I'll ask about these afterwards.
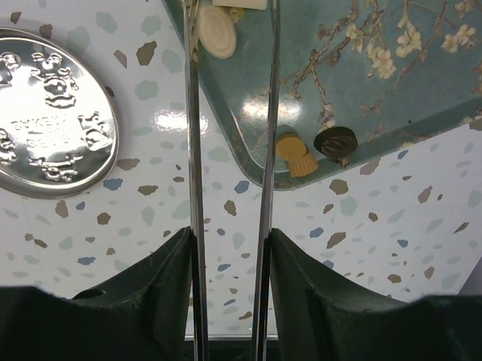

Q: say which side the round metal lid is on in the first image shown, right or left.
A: left
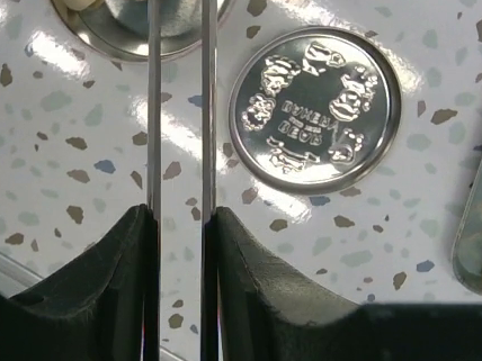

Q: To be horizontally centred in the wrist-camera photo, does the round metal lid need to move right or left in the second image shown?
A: left
